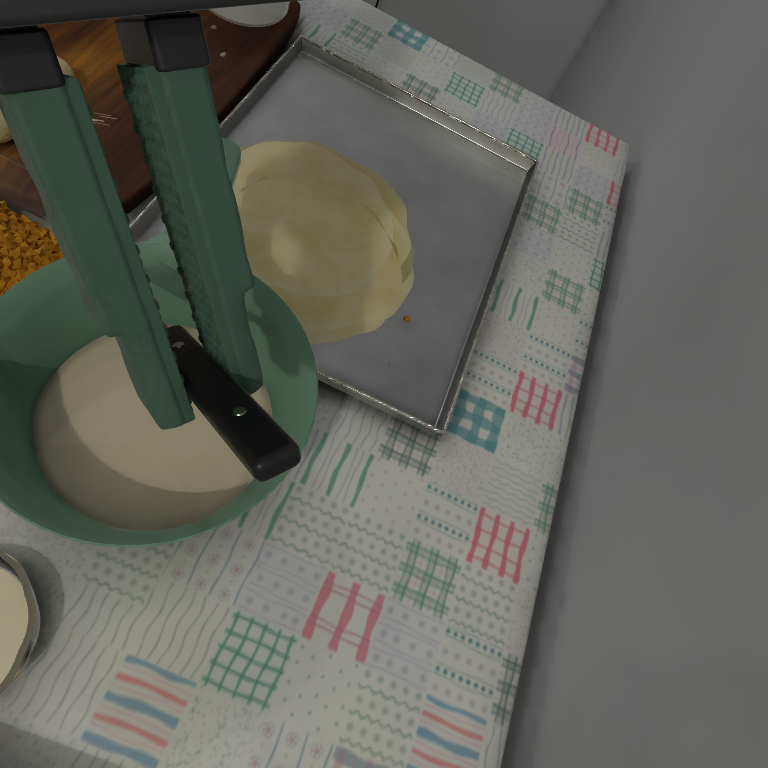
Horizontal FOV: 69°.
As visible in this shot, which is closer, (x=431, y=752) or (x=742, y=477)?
(x=742, y=477)

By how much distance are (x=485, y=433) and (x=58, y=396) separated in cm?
28.4

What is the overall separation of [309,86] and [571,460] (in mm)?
422

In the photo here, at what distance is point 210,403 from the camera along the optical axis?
16.2 cm

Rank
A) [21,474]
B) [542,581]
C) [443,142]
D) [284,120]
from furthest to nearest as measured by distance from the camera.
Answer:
[443,142]
[284,120]
[542,581]
[21,474]

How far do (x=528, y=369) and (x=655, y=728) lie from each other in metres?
0.267

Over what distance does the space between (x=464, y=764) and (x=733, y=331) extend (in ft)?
0.984

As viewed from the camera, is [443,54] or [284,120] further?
[443,54]

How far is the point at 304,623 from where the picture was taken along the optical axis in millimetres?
329

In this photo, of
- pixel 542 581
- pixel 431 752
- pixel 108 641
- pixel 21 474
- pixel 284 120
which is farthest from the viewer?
pixel 284 120

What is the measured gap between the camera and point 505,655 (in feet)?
1.159

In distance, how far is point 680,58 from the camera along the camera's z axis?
67.8cm

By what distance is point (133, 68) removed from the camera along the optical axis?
0.444ft

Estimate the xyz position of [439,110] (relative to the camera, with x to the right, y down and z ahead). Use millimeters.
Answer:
(55, -272, 552)

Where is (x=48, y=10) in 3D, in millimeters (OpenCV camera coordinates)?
(-64, -72, 107)

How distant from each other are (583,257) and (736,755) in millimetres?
425

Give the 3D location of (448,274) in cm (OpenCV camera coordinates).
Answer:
(5.5, -9.4, 47.7)

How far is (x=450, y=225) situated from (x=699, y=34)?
0.434 meters

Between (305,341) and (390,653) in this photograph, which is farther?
(390,653)

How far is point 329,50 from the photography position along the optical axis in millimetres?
543

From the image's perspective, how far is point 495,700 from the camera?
1.115 ft

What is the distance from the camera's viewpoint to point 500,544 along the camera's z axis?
0.385 m

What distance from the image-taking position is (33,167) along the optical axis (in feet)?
0.418
